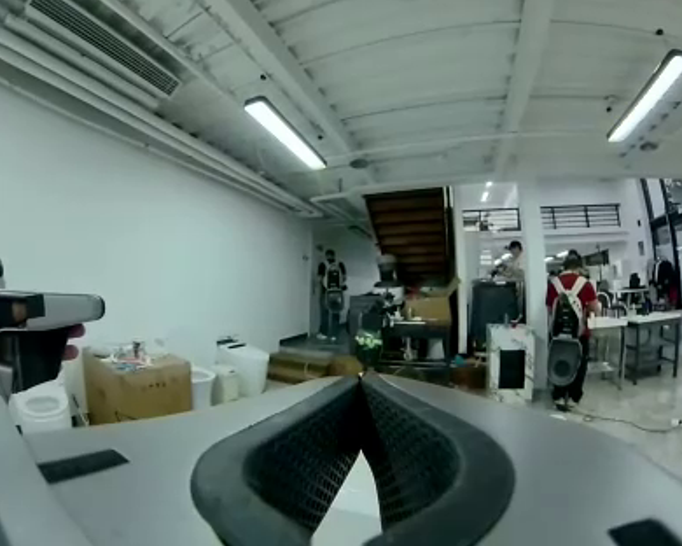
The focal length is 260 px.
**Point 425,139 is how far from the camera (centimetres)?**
approx. 257.3 cm

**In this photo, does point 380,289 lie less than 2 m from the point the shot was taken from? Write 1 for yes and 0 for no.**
0

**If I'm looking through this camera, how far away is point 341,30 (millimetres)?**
approx. 1312 mm

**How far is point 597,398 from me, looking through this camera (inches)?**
approx. 75.5 in

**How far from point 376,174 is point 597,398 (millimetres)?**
approx. 3755 mm

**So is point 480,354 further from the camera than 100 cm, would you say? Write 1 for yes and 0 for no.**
1

